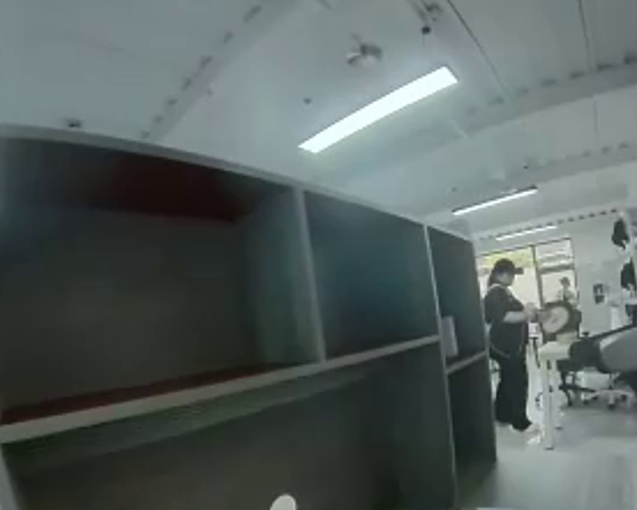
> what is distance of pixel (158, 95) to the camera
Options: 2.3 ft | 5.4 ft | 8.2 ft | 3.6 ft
8.2 ft
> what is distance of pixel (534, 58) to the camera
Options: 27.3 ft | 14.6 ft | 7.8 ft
7.8 ft
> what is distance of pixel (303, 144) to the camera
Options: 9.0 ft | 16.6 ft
9.0 ft
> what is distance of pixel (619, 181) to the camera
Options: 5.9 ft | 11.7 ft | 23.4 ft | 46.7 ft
11.7 ft
